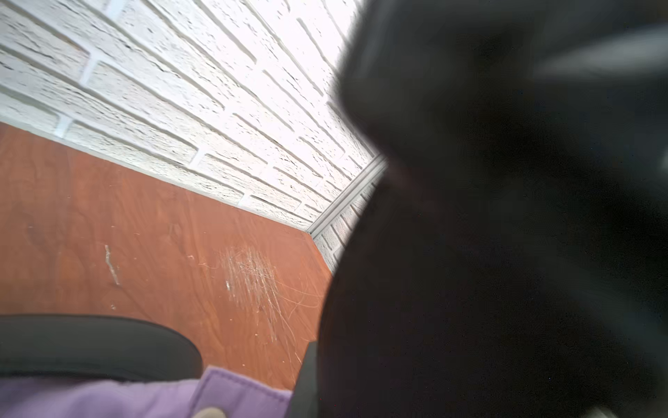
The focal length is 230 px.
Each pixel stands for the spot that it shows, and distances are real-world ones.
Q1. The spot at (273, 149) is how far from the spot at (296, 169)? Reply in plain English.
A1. Estimated: 89 mm.

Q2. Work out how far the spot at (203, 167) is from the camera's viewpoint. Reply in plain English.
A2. The depth is 489 mm.

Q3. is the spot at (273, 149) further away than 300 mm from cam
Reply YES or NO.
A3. YES.

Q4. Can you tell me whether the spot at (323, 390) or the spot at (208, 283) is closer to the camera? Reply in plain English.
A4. It's the spot at (323, 390).

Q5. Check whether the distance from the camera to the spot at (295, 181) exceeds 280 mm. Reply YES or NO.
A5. YES.

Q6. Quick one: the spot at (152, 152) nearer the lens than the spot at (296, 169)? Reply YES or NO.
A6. YES.

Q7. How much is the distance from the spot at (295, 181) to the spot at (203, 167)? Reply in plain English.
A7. My estimate is 227 mm.

